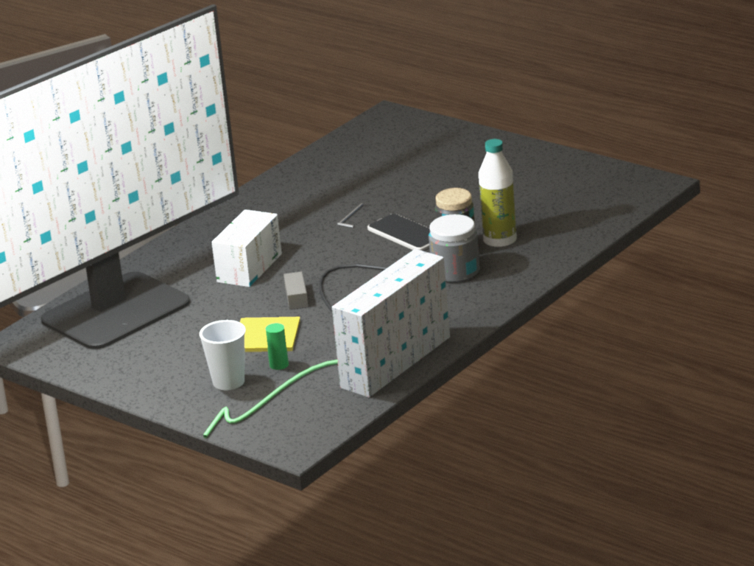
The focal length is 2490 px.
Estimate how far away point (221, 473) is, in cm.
555.9
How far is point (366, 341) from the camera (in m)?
3.927
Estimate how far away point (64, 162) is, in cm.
410.5
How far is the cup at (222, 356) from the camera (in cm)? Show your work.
Actual size ≈ 11.1 cm
Edges: (222, 320), (222, 389)
Apparent size = 389 - 320 = 69 px
Distance = focal length × actual size / apparent size = 2490 × 11.1 / 69 = 400.6 cm
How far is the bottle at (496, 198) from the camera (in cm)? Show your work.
Actual size ≈ 19.5 cm
Edges: (493, 139), (500, 246)
Apparent size = √((500 - 493)² + (246 - 139)²) = 107 px
Distance = focal length × actual size / apparent size = 2490 × 19.5 / 107 = 453.8 cm
